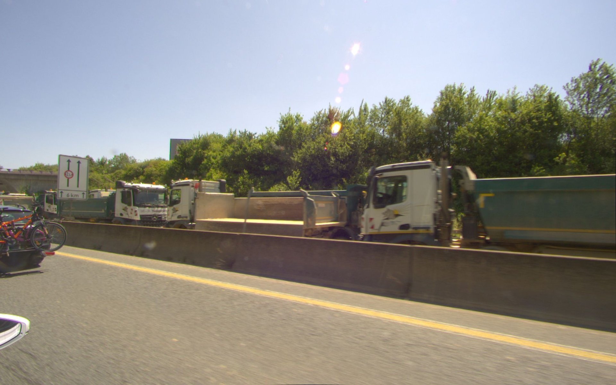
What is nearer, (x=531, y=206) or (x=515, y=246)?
(x=531, y=206)

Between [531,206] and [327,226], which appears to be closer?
[531,206]

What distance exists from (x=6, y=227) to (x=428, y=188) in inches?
357

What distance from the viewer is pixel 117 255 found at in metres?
8.99

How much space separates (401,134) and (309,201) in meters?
26.2

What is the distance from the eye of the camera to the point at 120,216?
17502 mm

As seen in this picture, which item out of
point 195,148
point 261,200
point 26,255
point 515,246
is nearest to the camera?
point 26,255

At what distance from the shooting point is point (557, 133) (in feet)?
83.5

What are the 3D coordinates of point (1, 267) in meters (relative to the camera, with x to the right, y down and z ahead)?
(-7.09, 1.54, 7.28)

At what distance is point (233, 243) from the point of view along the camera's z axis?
748 cm

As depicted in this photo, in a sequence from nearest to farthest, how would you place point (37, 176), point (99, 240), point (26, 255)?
point (26, 255) < point (99, 240) < point (37, 176)

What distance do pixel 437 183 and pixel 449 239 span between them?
4.66 ft

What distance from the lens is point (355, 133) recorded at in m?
34.6

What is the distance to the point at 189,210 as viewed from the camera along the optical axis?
48.0ft

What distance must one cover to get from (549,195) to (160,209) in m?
17.7

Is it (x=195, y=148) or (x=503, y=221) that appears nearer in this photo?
(x=503, y=221)

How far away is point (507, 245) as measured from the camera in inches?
294

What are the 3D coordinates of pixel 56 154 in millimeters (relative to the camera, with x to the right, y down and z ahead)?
(-11699, -1958, 14645)

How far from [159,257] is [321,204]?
5880 mm

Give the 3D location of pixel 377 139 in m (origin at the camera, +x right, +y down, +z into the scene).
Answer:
(8.51, -7.05, 38.90)

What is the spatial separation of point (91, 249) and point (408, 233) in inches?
386

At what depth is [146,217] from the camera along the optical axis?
1725 cm

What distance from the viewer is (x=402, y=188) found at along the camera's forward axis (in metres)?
8.06
